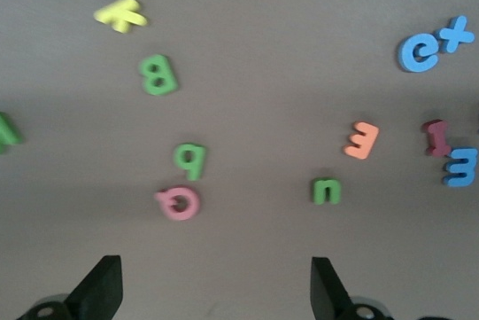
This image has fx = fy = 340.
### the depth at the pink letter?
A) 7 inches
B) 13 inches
B) 13 inches

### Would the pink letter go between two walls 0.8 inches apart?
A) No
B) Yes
A) No

